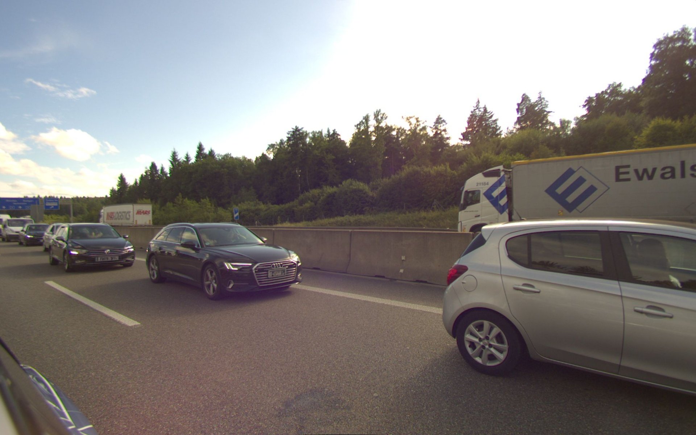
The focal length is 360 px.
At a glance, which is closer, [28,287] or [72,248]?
[28,287]

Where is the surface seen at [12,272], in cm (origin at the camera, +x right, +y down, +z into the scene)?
(-1047, 174, 1146)

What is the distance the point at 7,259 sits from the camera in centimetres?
1611

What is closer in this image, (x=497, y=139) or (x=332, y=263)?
(x=332, y=263)

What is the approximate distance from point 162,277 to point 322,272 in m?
4.13

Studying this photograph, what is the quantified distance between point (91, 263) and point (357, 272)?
8016 millimetres

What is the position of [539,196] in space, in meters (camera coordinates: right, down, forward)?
(9.13, -0.90, 16.74)

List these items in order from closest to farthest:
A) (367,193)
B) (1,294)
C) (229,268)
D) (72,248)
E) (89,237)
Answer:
1. (229,268)
2. (1,294)
3. (72,248)
4. (89,237)
5. (367,193)

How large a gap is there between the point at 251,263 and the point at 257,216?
60624 millimetres

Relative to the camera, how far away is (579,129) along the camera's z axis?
52115 millimetres

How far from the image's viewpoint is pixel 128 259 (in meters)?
11.7

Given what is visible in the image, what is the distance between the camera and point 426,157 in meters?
73.9

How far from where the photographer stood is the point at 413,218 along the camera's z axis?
34.2 meters

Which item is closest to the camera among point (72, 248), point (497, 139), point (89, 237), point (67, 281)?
point (67, 281)

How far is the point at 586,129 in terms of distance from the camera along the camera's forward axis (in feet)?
164

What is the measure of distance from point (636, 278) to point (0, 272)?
15.9 metres

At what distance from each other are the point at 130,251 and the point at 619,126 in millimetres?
55070

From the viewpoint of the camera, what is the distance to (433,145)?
6566 centimetres

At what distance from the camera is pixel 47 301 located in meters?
7.04

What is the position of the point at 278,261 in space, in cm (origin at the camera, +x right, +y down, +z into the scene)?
(-123, 86, 698)

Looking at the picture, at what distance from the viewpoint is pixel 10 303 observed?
6928 millimetres

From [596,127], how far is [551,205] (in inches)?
1638

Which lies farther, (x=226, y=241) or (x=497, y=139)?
(x=497, y=139)
